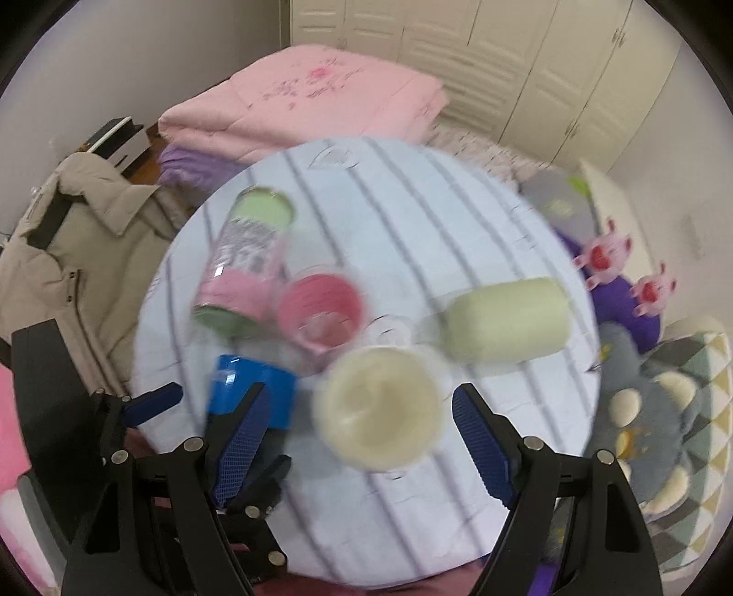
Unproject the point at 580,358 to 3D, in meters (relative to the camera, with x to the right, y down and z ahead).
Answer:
(0.266, 0.054, 0.265)

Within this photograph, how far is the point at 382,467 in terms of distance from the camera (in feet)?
0.449

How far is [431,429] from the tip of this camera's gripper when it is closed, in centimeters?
5.3

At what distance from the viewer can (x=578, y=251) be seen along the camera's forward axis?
0.518 metres

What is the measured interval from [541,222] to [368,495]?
1.377 ft

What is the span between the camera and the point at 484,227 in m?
0.327

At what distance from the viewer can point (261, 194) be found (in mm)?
237

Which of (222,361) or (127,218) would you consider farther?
(127,218)

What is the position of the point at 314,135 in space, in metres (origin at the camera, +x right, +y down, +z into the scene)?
(-0.127, -0.489, 0.658)

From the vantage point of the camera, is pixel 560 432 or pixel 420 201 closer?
pixel 560 432

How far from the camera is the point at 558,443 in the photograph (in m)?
0.223

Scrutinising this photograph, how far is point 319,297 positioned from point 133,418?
0.174 metres

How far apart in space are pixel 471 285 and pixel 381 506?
235mm

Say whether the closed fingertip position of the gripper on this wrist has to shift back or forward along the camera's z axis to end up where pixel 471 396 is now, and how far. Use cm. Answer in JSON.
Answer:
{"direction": "back", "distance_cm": 2.9}

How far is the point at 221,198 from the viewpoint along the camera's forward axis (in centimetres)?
31.2

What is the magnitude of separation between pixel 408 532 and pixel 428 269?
25.7 cm

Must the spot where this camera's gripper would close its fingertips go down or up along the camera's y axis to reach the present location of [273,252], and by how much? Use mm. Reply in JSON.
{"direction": "up", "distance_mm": 89}

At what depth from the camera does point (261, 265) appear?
21.6 cm

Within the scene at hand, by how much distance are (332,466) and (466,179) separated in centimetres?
39.9

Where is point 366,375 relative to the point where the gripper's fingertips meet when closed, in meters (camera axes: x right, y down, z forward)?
(0.002, 0.000, 0.034)

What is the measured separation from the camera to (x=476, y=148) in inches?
44.41

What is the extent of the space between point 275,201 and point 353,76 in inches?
40.57

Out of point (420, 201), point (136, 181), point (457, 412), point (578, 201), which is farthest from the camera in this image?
point (136, 181)

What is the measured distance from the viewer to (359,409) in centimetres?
15.4

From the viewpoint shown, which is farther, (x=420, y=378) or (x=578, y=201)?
(x=578, y=201)

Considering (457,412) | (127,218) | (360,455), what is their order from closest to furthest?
1. (457,412)
2. (360,455)
3. (127,218)

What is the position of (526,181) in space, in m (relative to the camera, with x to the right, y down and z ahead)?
(0.714, -0.573, 0.973)
